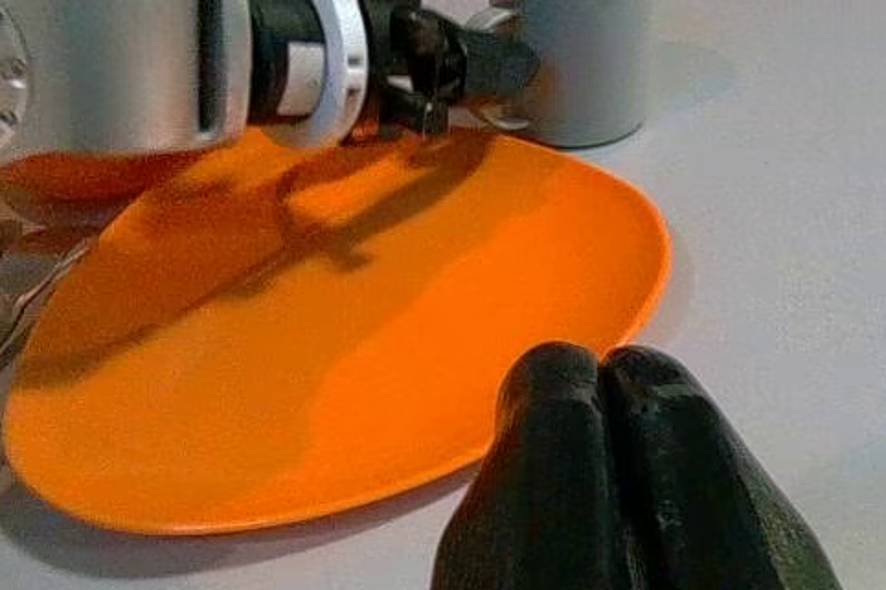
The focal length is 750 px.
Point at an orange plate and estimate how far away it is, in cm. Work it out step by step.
Location: (337, 342)
Opposite edges: (34, 331), (638, 331)
Size in pixels = 638 - 34 = 604 px
True size ≈ 20.7 cm
Depth = focal length × true size / size in pixels = 750 × 20.7 / 604 = 25.7 cm
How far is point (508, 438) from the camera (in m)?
0.075
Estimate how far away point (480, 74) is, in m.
0.283
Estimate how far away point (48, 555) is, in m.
0.214
